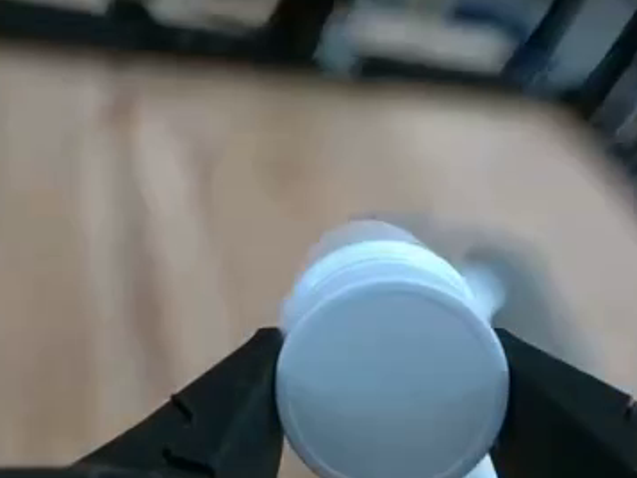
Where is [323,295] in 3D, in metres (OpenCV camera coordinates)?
(0.001, 0.008, 0.086)

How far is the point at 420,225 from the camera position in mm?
493

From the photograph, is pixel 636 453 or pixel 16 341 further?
pixel 16 341

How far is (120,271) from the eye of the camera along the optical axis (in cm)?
36.6

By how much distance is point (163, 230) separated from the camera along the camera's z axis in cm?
40.2

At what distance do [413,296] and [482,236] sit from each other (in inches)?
17.61

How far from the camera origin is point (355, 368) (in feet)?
0.277

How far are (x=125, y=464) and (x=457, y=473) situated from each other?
5.1 centimetres

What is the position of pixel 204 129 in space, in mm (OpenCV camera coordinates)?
(-99, -95, 501)

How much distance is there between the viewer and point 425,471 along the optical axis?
0.281 ft

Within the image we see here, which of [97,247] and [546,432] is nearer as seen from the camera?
[546,432]

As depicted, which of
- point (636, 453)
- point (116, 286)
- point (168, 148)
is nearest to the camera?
point (636, 453)

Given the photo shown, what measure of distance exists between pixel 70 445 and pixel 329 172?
30.9 cm

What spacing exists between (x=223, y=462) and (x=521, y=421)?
0.045 metres

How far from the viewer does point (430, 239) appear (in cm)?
48.3

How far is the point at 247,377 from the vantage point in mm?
81

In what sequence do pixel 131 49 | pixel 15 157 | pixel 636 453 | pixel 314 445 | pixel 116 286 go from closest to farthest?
pixel 636 453
pixel 314 445
pixel 116 286
pixel 15 157
pixel 131 49

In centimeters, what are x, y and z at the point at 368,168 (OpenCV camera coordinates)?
(4.6, -6.5, 53.3)

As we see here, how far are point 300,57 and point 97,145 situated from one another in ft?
0.855

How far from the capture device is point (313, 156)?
521mm

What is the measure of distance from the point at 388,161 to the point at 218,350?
28.0 centimetres

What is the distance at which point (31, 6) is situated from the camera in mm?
528

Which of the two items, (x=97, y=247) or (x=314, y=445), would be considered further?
(x=97, y=247)
